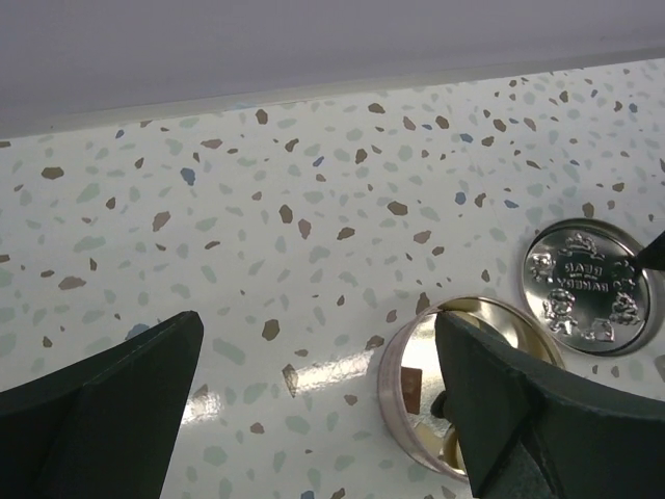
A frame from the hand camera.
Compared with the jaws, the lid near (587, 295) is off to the right.
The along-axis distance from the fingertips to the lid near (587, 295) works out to 15 centimeters.
